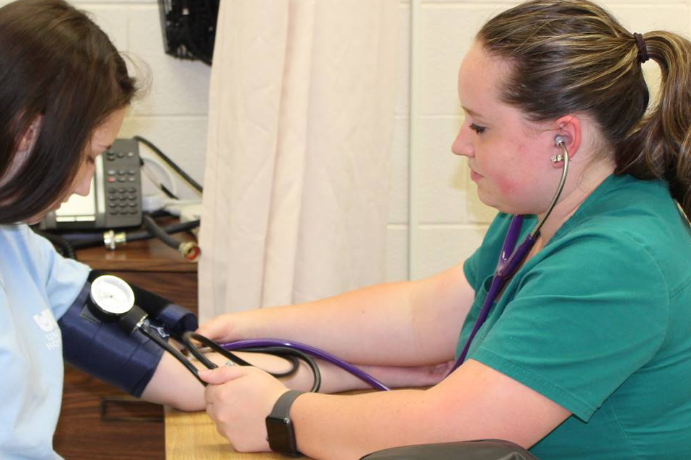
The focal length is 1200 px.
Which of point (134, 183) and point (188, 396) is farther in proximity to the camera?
point (134, 183)

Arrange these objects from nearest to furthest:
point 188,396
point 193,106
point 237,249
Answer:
1. point 188,396
2. point 237,249
3. point 193,106

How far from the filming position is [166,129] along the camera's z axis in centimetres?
264

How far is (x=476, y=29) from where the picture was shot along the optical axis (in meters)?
2.55

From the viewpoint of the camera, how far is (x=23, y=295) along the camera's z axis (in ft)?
4.53

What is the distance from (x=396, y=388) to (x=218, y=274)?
61 centimetres

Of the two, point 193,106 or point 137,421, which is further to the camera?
point 193,106

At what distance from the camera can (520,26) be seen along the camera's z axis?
4.42 ft

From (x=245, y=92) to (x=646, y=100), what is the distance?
958 millimetres

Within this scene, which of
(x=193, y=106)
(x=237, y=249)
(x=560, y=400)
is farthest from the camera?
(x=193, y=106)

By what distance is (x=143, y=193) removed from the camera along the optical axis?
101 inches

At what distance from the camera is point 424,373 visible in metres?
1.73

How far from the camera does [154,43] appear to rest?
2.61 m

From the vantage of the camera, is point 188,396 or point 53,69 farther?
point 188,396

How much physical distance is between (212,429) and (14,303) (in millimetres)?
275

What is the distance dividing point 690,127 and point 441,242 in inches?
54.1

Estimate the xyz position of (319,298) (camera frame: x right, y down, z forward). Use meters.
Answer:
(-0.05, 0.13, 2.21)

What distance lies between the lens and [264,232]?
84.8 inches

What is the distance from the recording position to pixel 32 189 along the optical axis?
1.27m

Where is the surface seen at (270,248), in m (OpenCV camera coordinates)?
(-0.14, 0.03, 2.17)

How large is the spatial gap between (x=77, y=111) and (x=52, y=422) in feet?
1.18

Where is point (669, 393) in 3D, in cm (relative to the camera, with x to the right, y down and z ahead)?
(33, 17, 123)

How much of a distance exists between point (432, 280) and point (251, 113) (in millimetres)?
594
